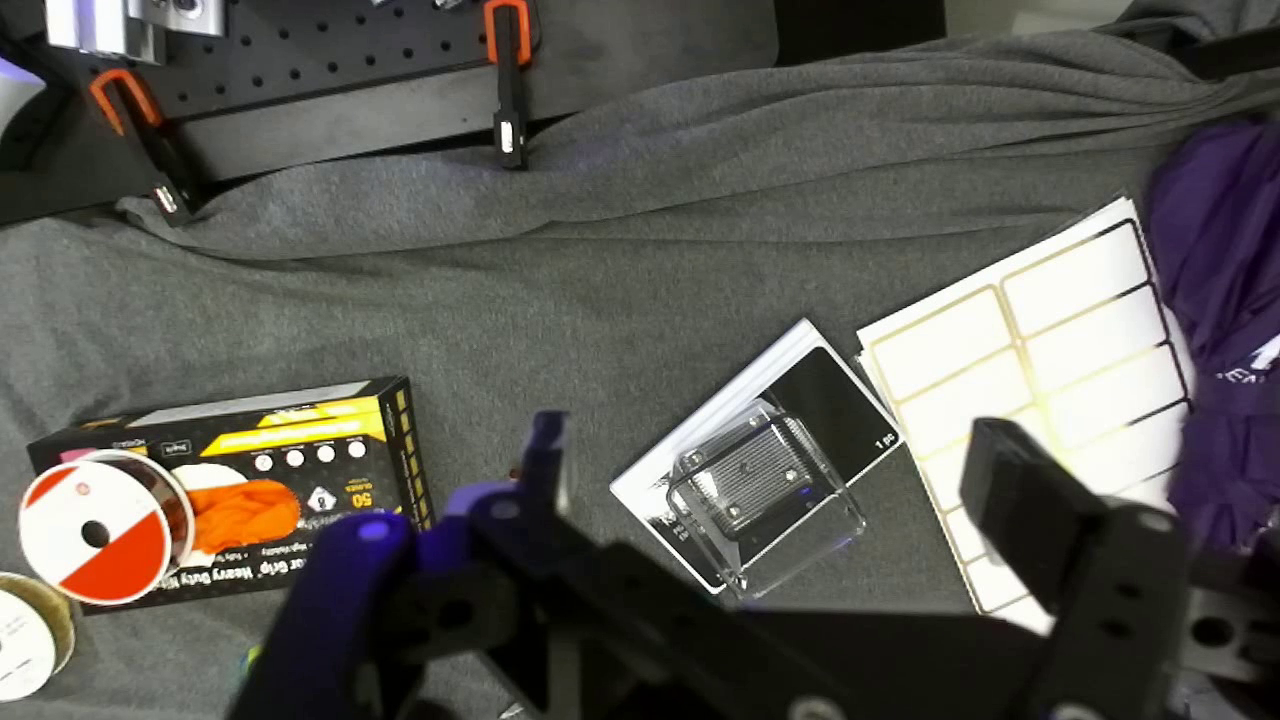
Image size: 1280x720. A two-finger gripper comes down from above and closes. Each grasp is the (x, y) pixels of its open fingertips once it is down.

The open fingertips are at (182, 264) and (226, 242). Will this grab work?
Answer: No

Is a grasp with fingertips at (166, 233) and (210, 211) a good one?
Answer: No

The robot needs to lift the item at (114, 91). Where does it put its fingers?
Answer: [[129, 163], [173, 140]]

